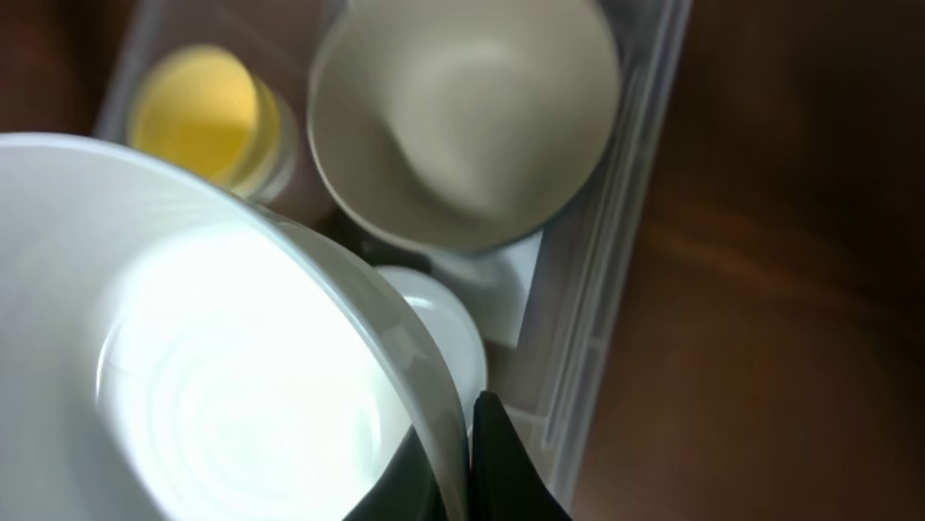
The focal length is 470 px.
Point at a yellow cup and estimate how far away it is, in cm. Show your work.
Location: (204, 115)
Opposite edges: (143, 82), (279, 144)
Apparent span = √((279 - 143)² + (144 - 82)²) = 149 px
Real span ≈ 7.9 cm
Distance from the camera = focal length · real span / apparent span = 470 · 7.9 / 149 = 24.9 cm
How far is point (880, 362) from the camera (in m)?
0.276
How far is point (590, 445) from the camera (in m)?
0.304
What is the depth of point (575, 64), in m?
0.262
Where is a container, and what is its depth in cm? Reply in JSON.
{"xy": [564, 272], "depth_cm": 32.0}
